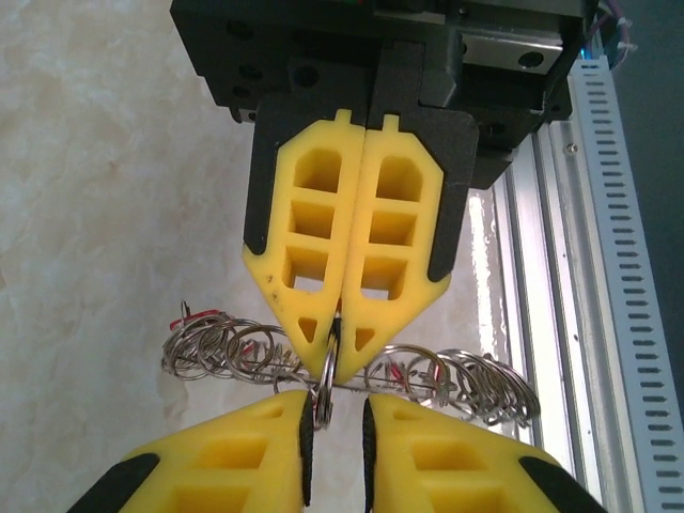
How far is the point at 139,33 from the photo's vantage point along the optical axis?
442 millimetres

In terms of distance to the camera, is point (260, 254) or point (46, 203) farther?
point (46, 203)

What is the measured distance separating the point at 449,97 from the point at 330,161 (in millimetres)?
31

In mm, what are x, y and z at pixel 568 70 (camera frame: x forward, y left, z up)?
(113, -63, 52)

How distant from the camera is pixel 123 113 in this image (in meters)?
0.42

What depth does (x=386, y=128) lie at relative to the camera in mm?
98

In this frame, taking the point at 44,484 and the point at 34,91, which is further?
the point at 34,91

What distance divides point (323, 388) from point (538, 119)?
9.9 centimetres

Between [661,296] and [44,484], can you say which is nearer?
[44,484]

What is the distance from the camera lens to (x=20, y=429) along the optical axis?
33.9cm

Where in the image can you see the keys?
[219,347]

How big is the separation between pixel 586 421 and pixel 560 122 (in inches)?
10.65

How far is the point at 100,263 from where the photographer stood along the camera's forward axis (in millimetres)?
375

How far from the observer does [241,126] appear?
409 millimetres

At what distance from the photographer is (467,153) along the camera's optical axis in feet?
0.32

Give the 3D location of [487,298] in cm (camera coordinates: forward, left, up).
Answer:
(35.8, -13.0, -3.3)

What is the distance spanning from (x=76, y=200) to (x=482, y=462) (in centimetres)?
43.1

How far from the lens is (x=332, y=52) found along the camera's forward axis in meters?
0.10
